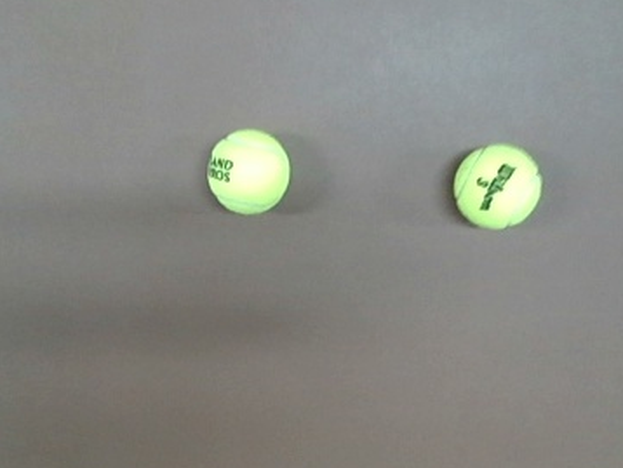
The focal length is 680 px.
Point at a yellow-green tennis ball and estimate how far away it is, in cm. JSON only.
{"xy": [251, 169], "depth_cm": 52.4}
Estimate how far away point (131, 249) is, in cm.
60.5
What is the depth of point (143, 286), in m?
0.612
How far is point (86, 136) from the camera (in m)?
0.584
